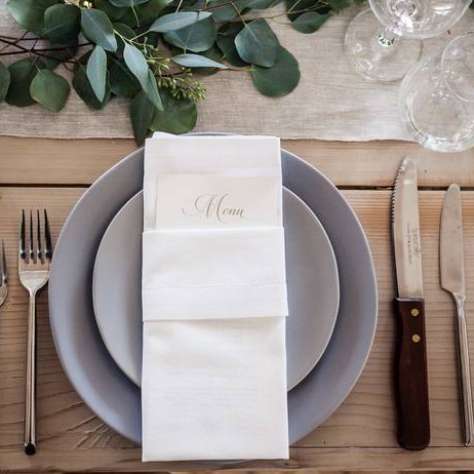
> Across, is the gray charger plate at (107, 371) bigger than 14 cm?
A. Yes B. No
A. Yes
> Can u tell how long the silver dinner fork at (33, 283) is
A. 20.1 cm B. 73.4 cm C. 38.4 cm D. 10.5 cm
A. 20.1 cm
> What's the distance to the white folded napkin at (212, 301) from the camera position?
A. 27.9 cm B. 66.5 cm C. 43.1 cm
B. 66.5 cm
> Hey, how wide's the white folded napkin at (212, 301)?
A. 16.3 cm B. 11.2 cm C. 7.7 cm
B. 11.2 cm
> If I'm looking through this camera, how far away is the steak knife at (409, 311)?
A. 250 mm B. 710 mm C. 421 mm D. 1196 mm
B. 710 mm
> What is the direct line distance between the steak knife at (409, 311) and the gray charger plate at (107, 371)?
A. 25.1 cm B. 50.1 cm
A. 25.1 cm
